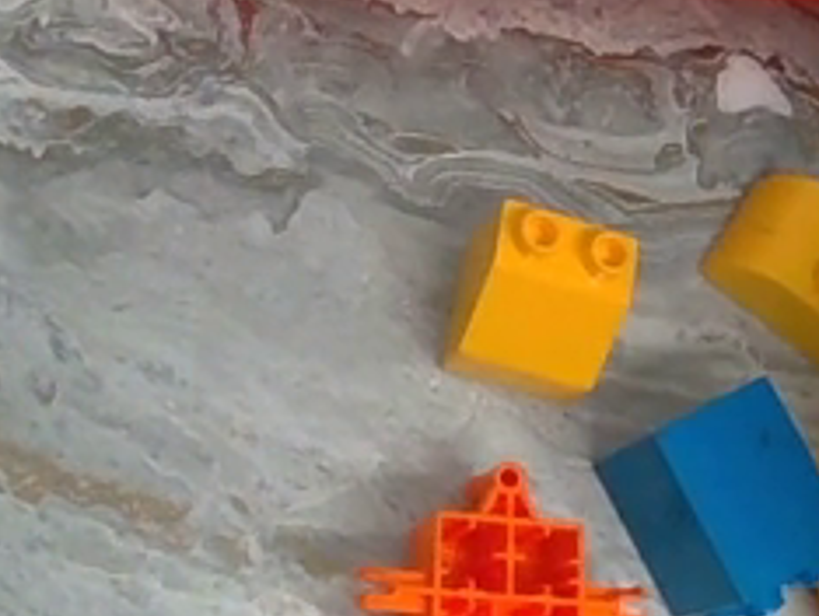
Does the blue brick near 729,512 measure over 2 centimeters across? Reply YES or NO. YES
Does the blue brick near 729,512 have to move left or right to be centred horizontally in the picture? left
